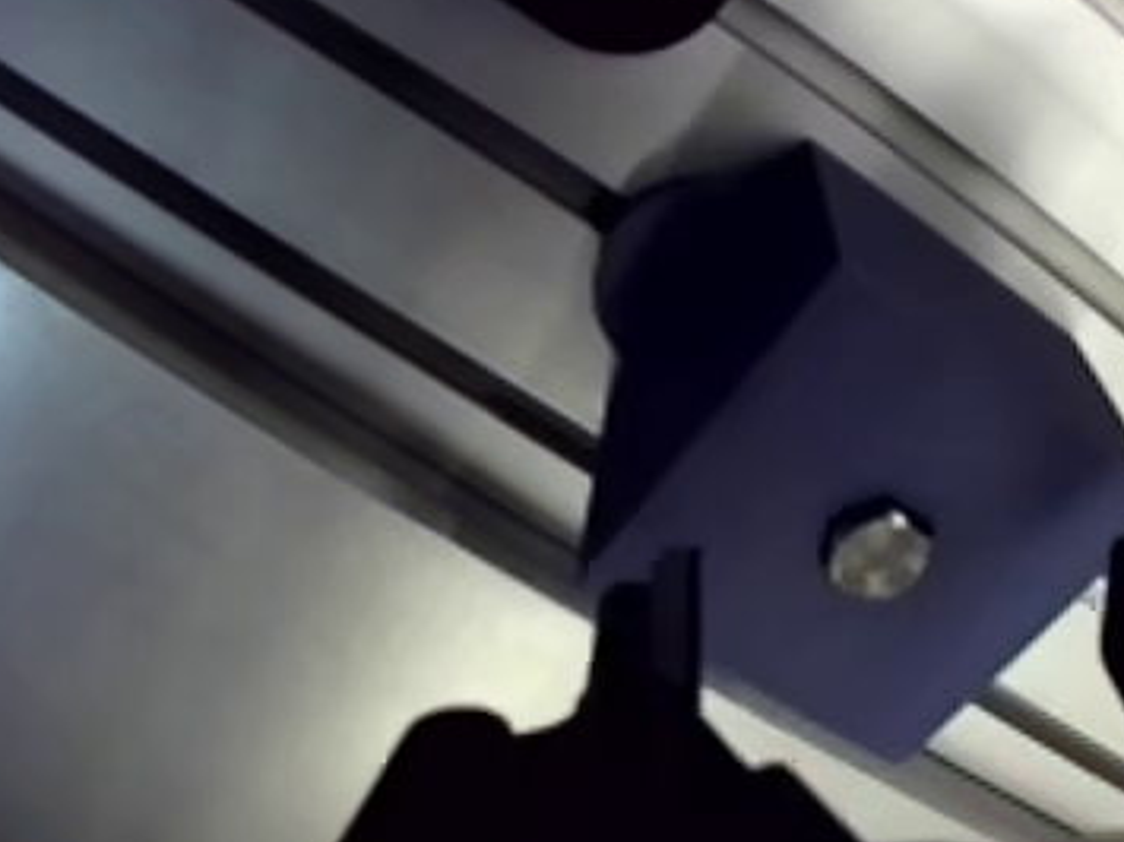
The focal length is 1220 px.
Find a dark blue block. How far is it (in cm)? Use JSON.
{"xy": [846, 378], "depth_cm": 18.6}
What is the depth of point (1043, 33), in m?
0.225
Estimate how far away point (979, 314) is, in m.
0.210
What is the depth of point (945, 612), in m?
0.208
